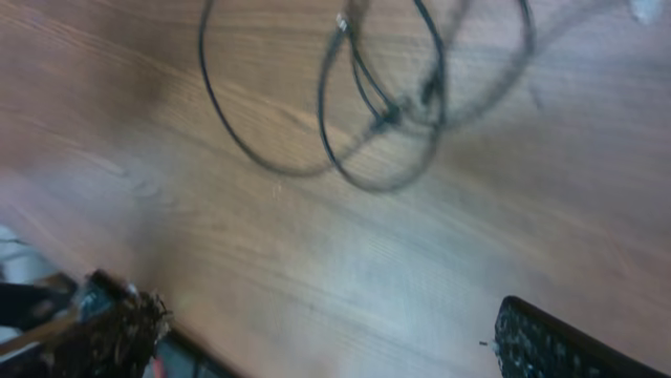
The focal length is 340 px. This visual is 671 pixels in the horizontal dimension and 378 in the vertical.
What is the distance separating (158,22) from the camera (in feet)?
1.241

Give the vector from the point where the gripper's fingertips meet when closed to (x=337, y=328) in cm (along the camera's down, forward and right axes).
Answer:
(11.7, 27.3, 0.5)

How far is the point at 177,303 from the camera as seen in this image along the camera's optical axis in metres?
0.480

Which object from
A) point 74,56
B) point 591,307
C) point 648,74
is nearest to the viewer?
point 648,74

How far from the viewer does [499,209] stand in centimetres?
27.1

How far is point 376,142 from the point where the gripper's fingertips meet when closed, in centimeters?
22.4

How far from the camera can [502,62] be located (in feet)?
0.812

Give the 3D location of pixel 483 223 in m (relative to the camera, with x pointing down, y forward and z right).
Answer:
(0.029, 0.278, 0.124)

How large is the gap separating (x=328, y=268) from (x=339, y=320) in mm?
60

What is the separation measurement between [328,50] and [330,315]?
0.268 meters

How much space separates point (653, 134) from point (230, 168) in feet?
1.190

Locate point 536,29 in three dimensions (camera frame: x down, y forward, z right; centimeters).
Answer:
(-10.9, 23.4, 14.2)

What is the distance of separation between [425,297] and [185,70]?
347 millimetres

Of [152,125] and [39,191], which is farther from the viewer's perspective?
[39,191]

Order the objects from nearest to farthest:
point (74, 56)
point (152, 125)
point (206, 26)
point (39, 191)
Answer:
point (206, 26)
point (152, 125)
point (74, 56)
point (39, 191)

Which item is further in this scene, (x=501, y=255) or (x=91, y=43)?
(x=91, y=43)

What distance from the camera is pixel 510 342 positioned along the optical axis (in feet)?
0.288

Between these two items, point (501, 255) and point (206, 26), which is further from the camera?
point (206, 26)

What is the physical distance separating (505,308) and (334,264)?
0.874 feet

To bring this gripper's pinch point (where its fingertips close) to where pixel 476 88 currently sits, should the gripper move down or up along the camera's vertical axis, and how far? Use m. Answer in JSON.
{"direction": "up", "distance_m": 0.110}

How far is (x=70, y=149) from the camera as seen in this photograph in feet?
1.667

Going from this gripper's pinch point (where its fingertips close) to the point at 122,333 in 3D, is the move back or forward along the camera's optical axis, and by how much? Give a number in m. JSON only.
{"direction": "back", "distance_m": 0.020}

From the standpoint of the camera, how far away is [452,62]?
0.859 feet

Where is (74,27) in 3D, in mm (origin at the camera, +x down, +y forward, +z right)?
(-209, 441, -337)

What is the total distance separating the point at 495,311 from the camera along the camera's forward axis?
29.0cm

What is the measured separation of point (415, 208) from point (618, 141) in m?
0.149

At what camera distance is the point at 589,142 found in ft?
0.773
